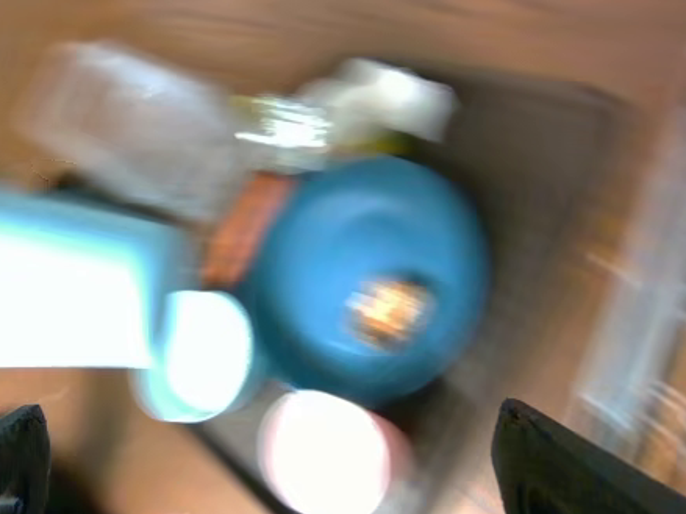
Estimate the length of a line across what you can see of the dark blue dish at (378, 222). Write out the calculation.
True size ~ 19.2 cm
Opposite edges: (271, 228), (469, 335)
Apparent size = sqrt((469 - 271)**2 + (335 - 228)**2) = 225 px
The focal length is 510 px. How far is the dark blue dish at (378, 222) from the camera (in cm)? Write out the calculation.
Distance from the camera = focal length * true size / apparent size = 510 * 19.2 / 225 = 43.5 cm
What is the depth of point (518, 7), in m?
0.453
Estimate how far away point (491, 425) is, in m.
0.085
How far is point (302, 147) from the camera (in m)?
0.509
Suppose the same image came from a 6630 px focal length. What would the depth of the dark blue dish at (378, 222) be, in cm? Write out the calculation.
Distance from the camera = focal length * true size / apparent size = 6630 * 19.2 / 225 = 565.8 cm
